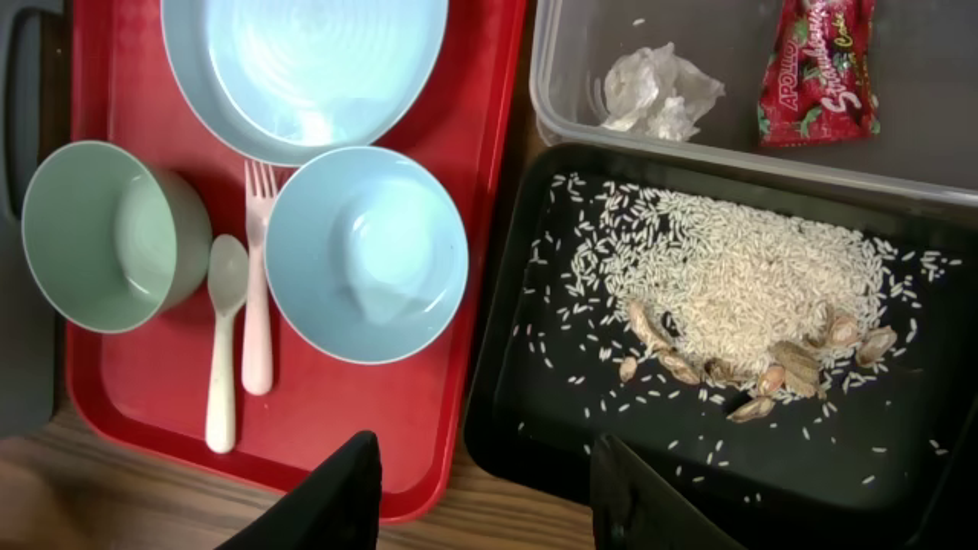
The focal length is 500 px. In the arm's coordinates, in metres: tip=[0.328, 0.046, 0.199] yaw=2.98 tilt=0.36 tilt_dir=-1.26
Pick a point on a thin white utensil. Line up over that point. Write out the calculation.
Thin white utensil: at (260, 177)
Where the gripper would land: (544, 296)
Offset right in the image ≈ -0.185 m
Offset up in the image ≈ 0.071 m
Image right, in the arm's axes = (cos(yaw), sin(yaw)) = (cos(2.98), sin(2.98)) = (-0.987, 0.161)
Image up, in the arm's axes = (-sin(yaw), cos(yaw)) = (-0.161, -0.987)
Move = offset right × image right + offset up × image up = -0.185 × (-0.987, 0.161) + 0.071 × (-0.161, -0.987) = (0.171, -0.100) m
Target = tip + move = (0.328, 0.046) + (0.171, -0.100) = (0.499, -0.054) m
Length of the move = √(0.171² + (-0.100)²) = 0.198 m
Lined up already (within 0.02 m)? 0.198 ≥ 0.02, so no
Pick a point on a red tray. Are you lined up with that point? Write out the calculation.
Red tray: at (138, 372)
Where the gripper would land: (544, 296)
Offset right in the image ≈ -0.303 m
Offset up in the image ≈ -0.071 m
Image right, in the arm's axes = (cos(yaw), sin(yaw)) = (cos(2.98), sin(2.98)) = (-0.987, 0.161)
Image up, in the arm's axes = (-sin(yaw), cos(yaw)) = (-0.161, -0.987)
Move = offset right × image right + offset up × image up = -0.303 × (-0.987, 0.161) + (-0.071) × (-0.161, -0.987) = (0.310, 0.021) m
Target = tip + move = (0.328, 0.046) + (0.310, 0.021) = (0.638, 0.067) m
Length of the move = √(0.310² + 0.021²) = 0.311 m
Lined up (within 0.02 m)? 0.311 ≥ 0.02, so no
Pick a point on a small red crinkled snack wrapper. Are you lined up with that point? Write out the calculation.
Small red crinkled snack wrapper: at (816, 107)
Where the gripper would land: (544, 296)
Offset right in the image ≈ 0.134 m
Offset up in the image ≈ 0.103 m
Image right, in the arm's axes = (cos(yaw), sin(yaw)) = (cos(2.98), sin(2.98)) = (-0.987, 0.161)
Image up, in the arm's axes = (-sin(yaw), cos(yaw)) = (-0.161, -0.987)
Move = offset right × image right + offset up × image up = 0.134 × (-0.987, 0.161) + 0.103 × (-0.161, -0.987) = (-0.149, -0.080) m
Target = tip + move = (0.328, 0.046) + (-0.149, -0.080) = (0.179, -0.034) m
Length of the move = √((-0.149)² + (-0.080)²) = 0.169 m
Lined up (within 0.02 m)? 0.169 ≥ 0.02, so no
